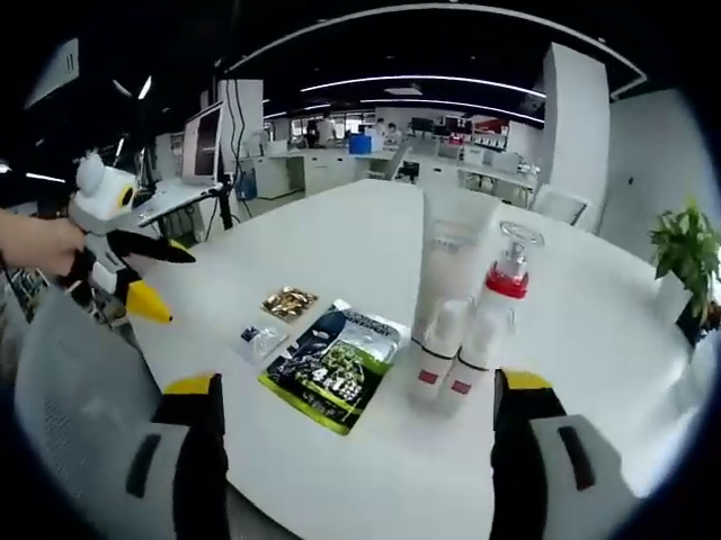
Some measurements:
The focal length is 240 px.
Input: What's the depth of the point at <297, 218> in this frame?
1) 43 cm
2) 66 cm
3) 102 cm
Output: 2
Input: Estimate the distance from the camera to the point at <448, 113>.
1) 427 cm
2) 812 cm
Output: 1
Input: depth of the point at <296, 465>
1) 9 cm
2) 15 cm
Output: 2
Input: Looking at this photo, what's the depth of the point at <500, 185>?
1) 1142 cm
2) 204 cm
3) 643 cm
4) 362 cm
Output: 4
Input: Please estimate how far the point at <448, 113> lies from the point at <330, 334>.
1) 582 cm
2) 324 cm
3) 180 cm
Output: 1
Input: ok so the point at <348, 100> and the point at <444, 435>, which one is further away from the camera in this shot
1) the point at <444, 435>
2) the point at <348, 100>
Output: 2
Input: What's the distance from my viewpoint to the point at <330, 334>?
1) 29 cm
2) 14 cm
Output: 1
